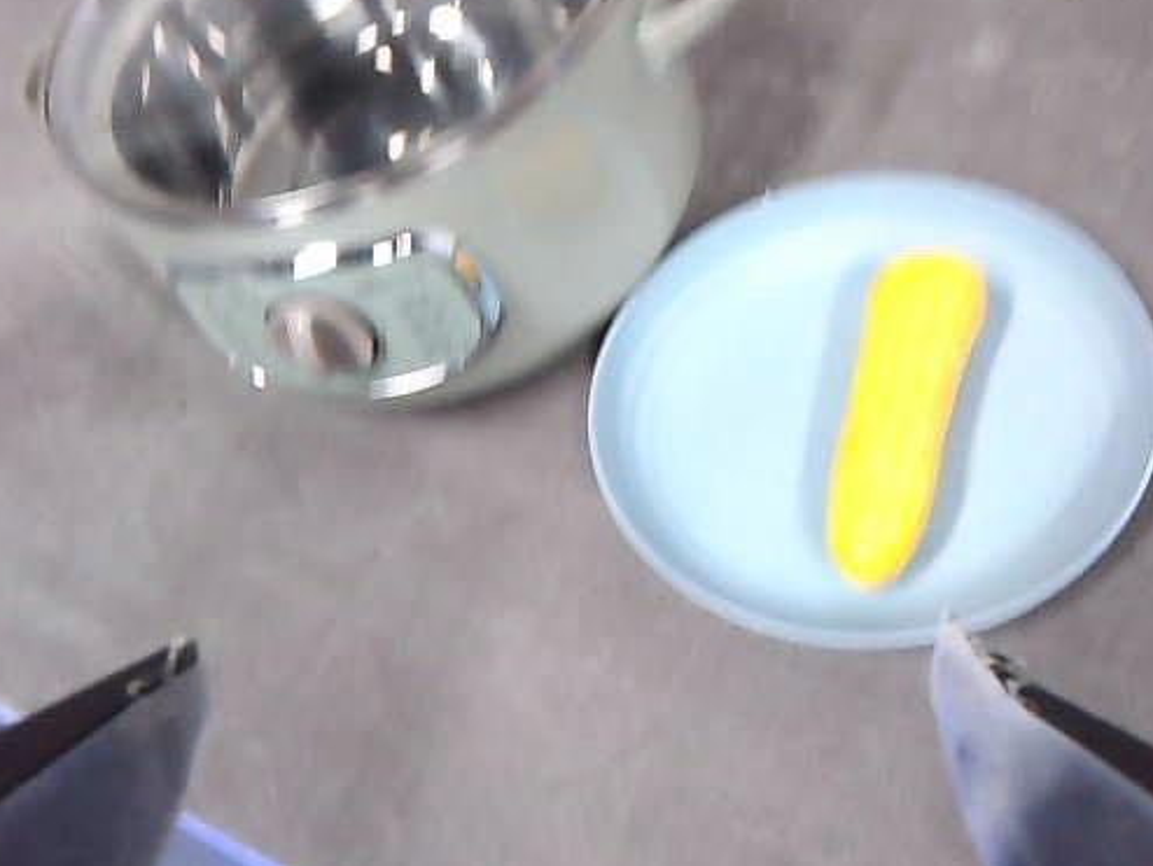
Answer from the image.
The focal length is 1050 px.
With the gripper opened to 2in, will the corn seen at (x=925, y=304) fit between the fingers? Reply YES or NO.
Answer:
YES
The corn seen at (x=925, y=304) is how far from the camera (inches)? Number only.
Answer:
14.8
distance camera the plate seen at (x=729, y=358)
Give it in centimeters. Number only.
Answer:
43.0
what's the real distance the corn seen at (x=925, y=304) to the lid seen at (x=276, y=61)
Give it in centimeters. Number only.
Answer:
30.9
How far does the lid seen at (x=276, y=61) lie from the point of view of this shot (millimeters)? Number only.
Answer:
482
